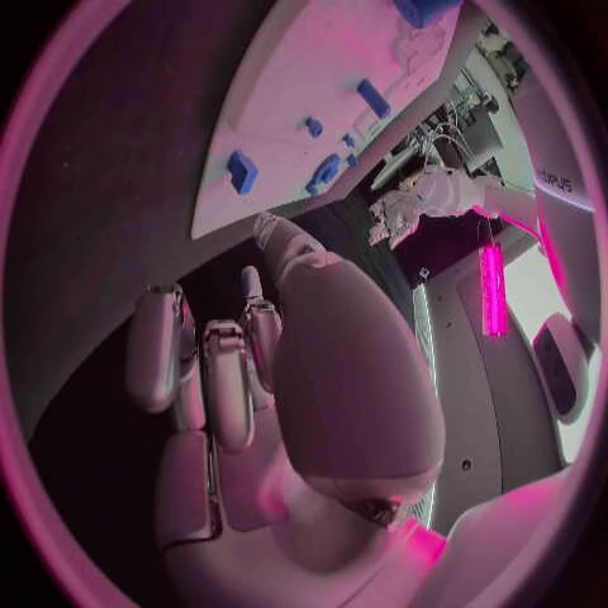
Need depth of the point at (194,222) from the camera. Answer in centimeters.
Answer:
Roughly 14.8 centimeters from the viewpoint.
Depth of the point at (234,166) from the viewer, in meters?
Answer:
0.119 meters.
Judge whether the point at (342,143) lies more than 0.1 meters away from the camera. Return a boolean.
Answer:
True
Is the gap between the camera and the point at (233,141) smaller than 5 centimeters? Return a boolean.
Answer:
False
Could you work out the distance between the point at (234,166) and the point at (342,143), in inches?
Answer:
I get 8.7 inches.
